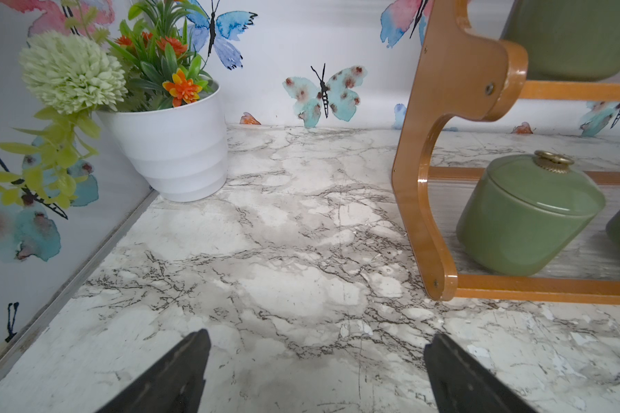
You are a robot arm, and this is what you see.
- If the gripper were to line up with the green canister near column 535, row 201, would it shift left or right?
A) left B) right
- B
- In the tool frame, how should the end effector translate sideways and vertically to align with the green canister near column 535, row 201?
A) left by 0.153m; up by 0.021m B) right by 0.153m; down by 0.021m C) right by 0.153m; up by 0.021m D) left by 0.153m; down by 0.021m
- C
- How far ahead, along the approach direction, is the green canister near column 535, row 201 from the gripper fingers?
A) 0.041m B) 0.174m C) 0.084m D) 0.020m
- C
